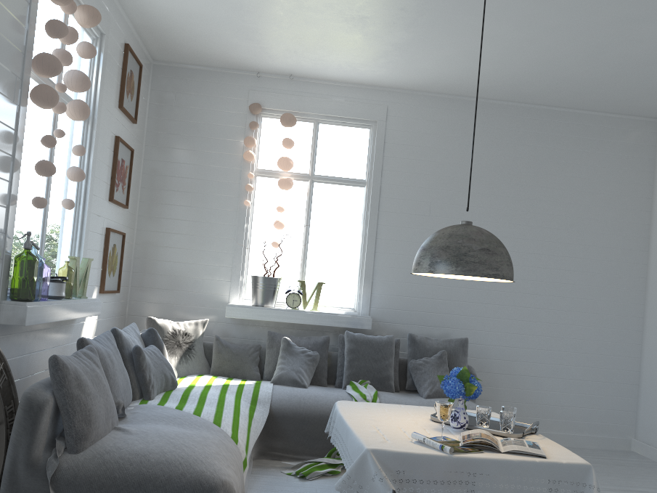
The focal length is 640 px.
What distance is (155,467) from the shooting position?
3.21m

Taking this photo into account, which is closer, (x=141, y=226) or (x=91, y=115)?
(x=91, y=115)

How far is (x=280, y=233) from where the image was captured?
690cm

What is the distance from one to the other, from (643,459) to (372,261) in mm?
3465

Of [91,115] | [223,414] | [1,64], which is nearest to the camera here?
[1,64]

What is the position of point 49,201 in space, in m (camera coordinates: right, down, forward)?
(-1.94, -0.31, 4.53)

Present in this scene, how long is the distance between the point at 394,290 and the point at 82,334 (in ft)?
10.4

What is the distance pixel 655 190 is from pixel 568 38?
265 centimetres

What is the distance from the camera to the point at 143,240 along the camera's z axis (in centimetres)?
673

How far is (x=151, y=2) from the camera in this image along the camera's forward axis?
5.41 metres

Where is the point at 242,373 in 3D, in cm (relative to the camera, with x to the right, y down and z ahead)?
(-82, 122, 617)

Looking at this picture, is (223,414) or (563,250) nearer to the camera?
(223,414)

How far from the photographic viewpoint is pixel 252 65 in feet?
22.0

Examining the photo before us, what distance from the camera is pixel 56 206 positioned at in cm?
467

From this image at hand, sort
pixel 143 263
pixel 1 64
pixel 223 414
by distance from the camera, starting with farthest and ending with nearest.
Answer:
1. pixel 143 263
2. pixel 223 414
3. pixel 1 64

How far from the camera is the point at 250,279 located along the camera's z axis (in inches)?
270

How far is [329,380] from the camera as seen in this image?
6327 mm

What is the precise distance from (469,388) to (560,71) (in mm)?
3716

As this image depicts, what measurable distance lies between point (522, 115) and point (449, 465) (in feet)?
16.5

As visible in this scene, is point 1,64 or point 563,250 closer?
point 1,64

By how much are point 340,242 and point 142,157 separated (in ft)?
7.35

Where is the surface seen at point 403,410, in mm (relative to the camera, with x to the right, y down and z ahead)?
(486, 1066, 4138)

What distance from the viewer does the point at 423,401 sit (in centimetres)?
578
